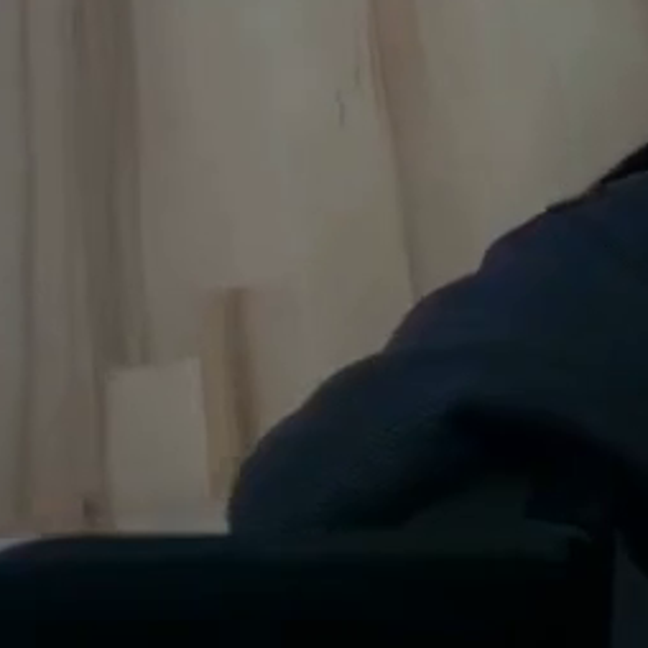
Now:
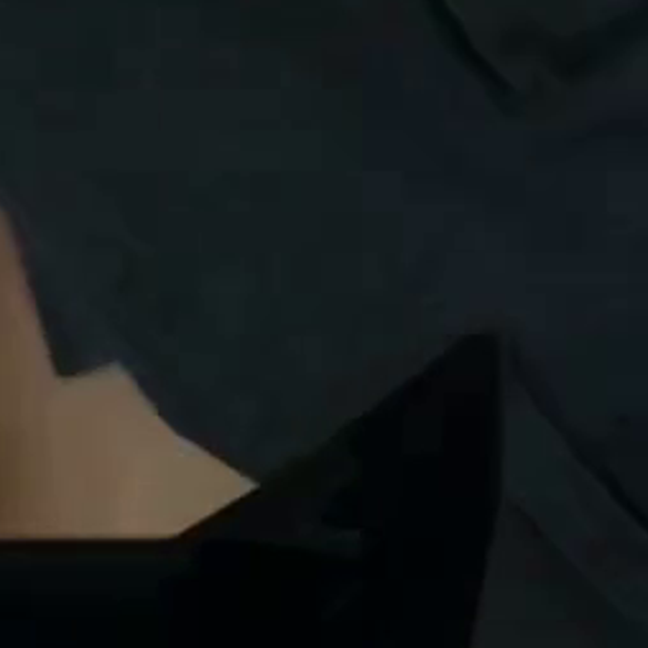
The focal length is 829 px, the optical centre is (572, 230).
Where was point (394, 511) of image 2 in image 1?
on the gripper
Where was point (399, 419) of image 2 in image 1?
on the gripper
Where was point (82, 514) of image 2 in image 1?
out of view
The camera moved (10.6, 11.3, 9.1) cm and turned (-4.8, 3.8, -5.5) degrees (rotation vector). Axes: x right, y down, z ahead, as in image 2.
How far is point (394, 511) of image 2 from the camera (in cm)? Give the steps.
In image 1: it moves with the camera, so can't triangulate
Estimated depth ~ 6.1 cm
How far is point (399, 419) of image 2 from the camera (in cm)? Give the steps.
In image 1: it moves with the camera, so can't triangulate
Estimated depth ~ 7.7 cm
